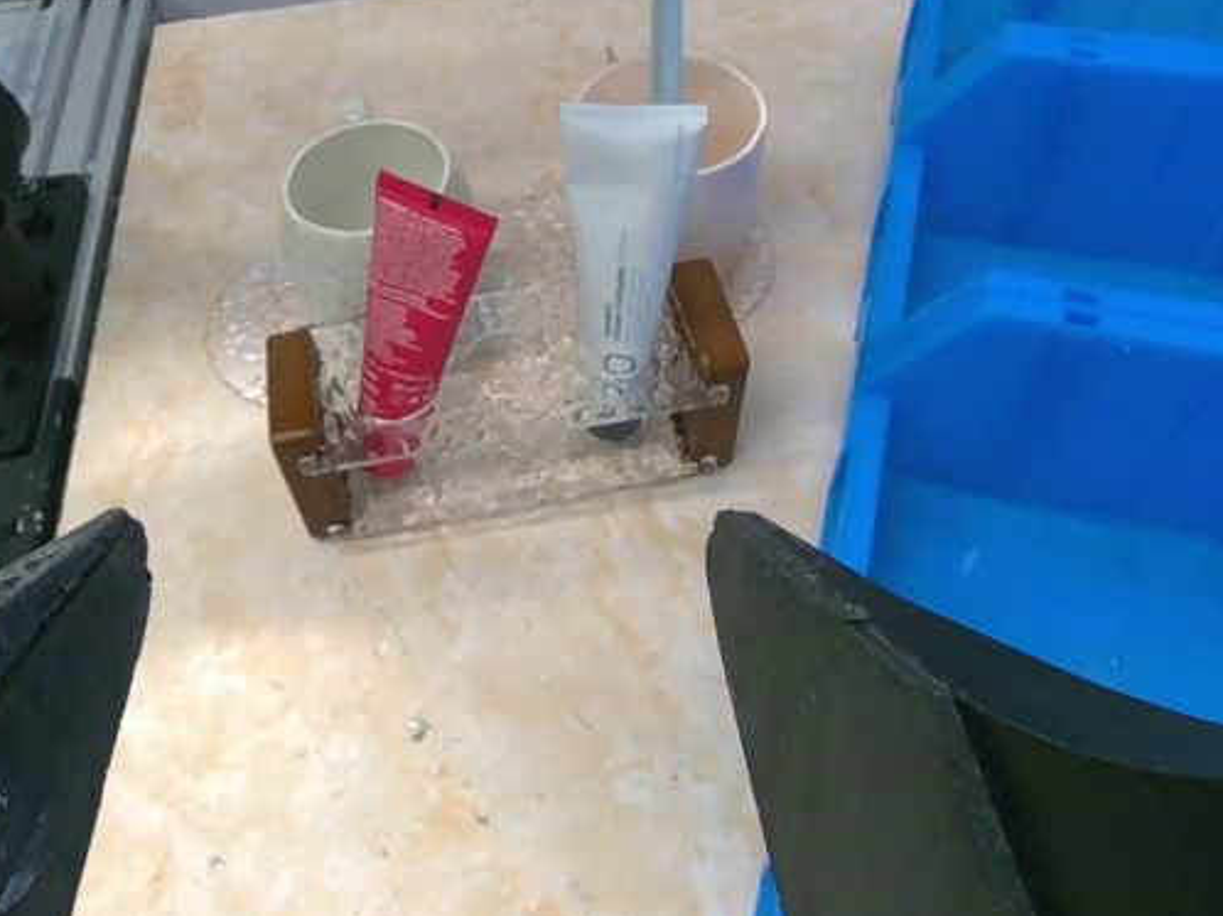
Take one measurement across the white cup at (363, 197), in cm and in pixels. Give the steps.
Physical size ~ 9.3 cm
Endpoints: (290, 278), (424, 131)
Size in pixels = sqrt((424 - 290)**2 + (278 - 131)**2) = 199 px
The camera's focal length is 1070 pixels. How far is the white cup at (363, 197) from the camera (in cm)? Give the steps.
Distance from the camera = focal length * physical size / size in pixels = 1070 * 9.3 / 199 = 50.0 cm
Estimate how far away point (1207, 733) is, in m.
0.075
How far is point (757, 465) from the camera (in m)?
0.473
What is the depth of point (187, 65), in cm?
70.4
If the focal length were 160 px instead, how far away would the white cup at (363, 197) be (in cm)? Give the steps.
Distance from the camera = focal length * physical size / size in pixels = 160 * 9.3 / 199 = 7.5 cm
